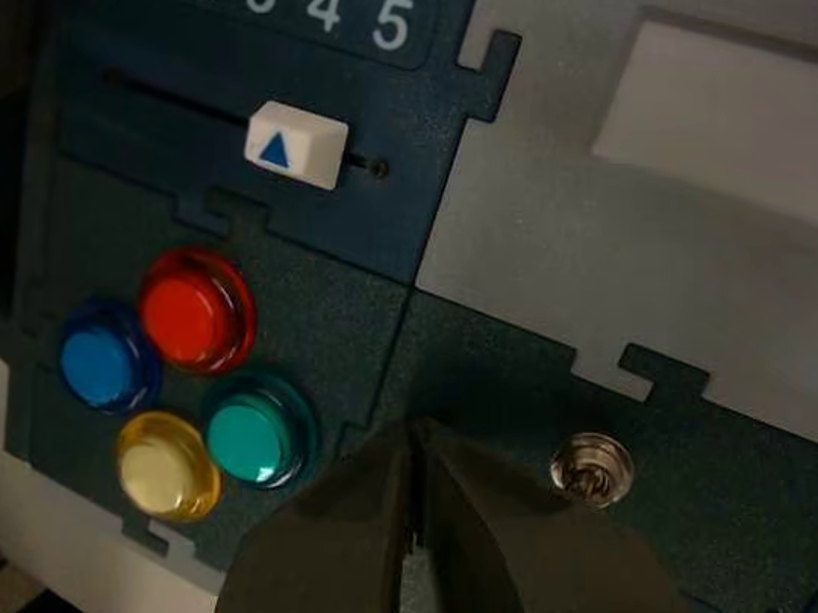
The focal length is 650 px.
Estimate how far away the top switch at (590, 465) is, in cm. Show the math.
Real size ≈ 1.7 cm
Endpoints: (556, 451), (631, 484)
Size in pixels = sqrt((631 - 556)^2 + (484 - 451)^2) = 82 px
Depth = focal length * real size / size in pixels = 650 * 1.7 / 82 = 13.5 cm
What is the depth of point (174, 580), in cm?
31.7
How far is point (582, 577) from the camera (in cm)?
7.2
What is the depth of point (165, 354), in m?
0.16
